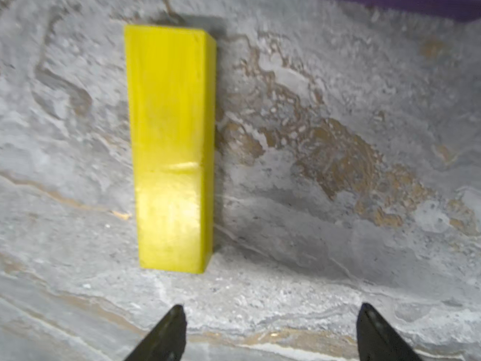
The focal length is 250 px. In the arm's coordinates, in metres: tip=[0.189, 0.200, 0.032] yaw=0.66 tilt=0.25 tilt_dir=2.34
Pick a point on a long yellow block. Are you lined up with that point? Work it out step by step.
Long yellow block: at (171, 146)
Going straight down, the gripper lands at: (277, 276)
Gap right in the image ≈ -0.041 m
Gap up in the image ≈ 0.062 m
Image right, in the arm's axes = (cos(yaw), sin(yaw)) = (cos(0.66), sin(0.66)) = (0.790, 0.613)
Image up, in the arm's axes = (-sin(yaw), cos(yaw)) = (-0.613, 0.790)
Move = gap right × image right + gap up × image up = -0.041 × (0.790, 0.613) + 0.062 × (-0.613, 0.790) = (-0.070, 0.024) m
New position = tip + move = (0.189, 0.200) + (-0.070, 0.024) = (0.119, 0.224) m
Distance to move = √((-0.070)² + 0.024²) = 0.074 m
Lined up (within 0.02 m)? 0.074 ≥ 0.02, so no
